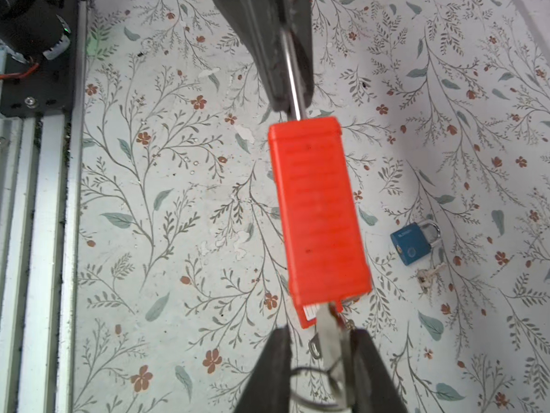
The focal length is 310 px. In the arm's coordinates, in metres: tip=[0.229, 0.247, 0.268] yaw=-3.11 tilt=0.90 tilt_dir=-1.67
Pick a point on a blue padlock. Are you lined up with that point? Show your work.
Blue padlock: at (412, 243)
Spot straight below the gripper: (317, 346)
Gap right in the image ≈ 0.151 m
Gap up in the image ≈ 0.081 m
Image right, in the arm's axes = (cos(yaw), sin(yaw)) = (cos(-3.11), sin(-3.11)) = (-1.000, -0.032)
Image up, in the arm's axes = (-sin(yaw), cos(yaw)) = (0.032, -1.000)
Move = gap right × image right + gap up × image up = 0.151 × (-1.000, -0.032) + 0.081 × (0.032, -1.000) = (-0.148, -0.086) m
Target = tip + move = (0.229, 0.247) + (-0.148, -0.086) = (0.081, 0.161) m
Length of the move = √((-0.148)² + (-0.086)²) = 0.171 m
Lined up (within 0.02 m)? 0.171 ≥ 0.02, so no
